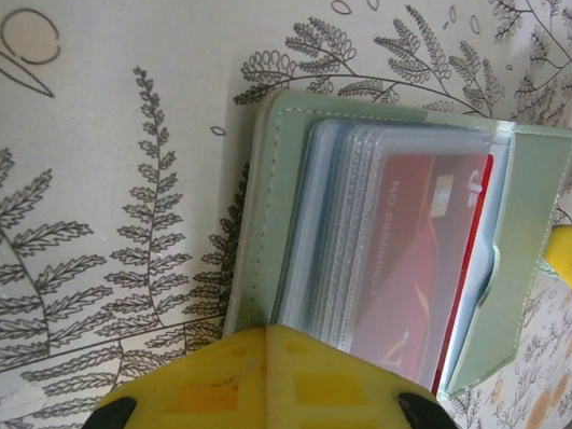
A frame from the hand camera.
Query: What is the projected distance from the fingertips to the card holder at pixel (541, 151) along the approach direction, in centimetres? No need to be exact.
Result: Along where the gripper points, the separation between its tips and the card holder at pixel (541, 151) is 8 centimetres.
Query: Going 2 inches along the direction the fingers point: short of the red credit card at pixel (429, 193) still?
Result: No.
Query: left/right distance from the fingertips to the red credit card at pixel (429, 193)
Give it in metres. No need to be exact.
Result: In the left-right direction, the red credit card at pixel (429, 193) is displaced from the claw by 0.04 metres to the right.
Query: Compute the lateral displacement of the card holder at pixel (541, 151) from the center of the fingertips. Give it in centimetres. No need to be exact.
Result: Seen from the wrist camera, the card holder at pixel (541, 151) is offset from the fingertips by 10 centimetres to the right.
